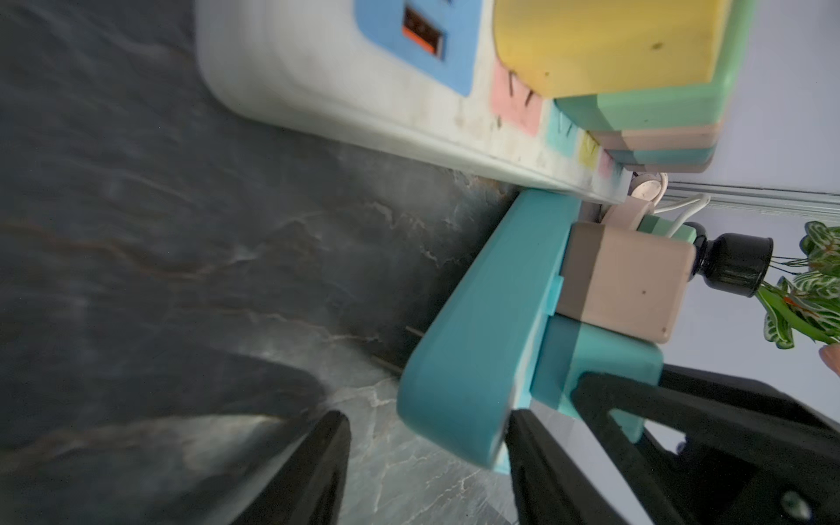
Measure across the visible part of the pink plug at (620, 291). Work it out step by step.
Actual size ≈ 3.9 cm
Opposite edges: (610, 330), (636, 231)
Apparent size = √((636 - 610)² + (330 - 231)²) = 102 px
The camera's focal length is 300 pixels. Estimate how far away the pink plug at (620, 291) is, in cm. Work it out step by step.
Distance from the camera = focal length · actual size / apparent size = 300 · 3.9 / 102 = 11.5 cm
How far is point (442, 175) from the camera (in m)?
0.115
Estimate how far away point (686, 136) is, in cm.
12.2
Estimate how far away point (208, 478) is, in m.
0.075
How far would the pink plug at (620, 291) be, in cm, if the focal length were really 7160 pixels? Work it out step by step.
Distance from the camera = focal length · actual size / apparent size = 7160 · 3.9 / 102 = 273.8 cm
